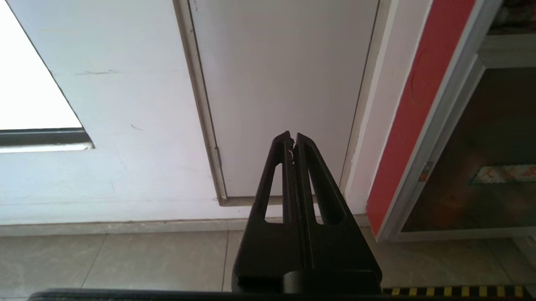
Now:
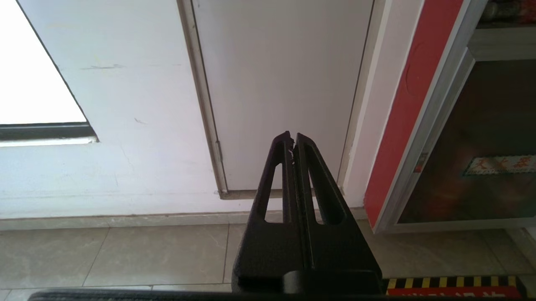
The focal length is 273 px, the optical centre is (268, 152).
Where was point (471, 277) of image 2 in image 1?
[477, 287]
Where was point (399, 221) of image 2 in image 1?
[403, 230]
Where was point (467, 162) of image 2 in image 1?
[474, 171]
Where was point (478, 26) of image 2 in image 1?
[489, 33]
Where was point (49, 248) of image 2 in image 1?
[45, 255]
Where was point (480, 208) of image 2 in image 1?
[486, 217]
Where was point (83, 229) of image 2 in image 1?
[79, 236]
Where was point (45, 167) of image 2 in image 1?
[40, 174]
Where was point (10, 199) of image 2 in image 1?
[5, 205]
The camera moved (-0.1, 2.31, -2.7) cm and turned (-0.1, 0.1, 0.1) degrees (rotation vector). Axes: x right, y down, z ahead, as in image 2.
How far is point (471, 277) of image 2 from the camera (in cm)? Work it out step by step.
Same point in image 1: (477, 287)
Lens distortion: small
Corrected for the turn = (477, 287) rotated by (0.1, -0.1, -0.1) degrees = (476, 286)
Disparity in y = 286 - 277 = 9 px, too small to triangulate
Depth ≈ 118.8 cm
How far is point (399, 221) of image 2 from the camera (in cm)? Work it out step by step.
Same point in image 1: (403, 230)
Lens distortion: small
Corrected for the turn = (403, 230) rotated by (0.1, -0.1, -0.1) degrees = (402, 229)
Disparity in y = 229 - 221 = 8 px, too small to triangulate
Depth ≈ 104.4 cm
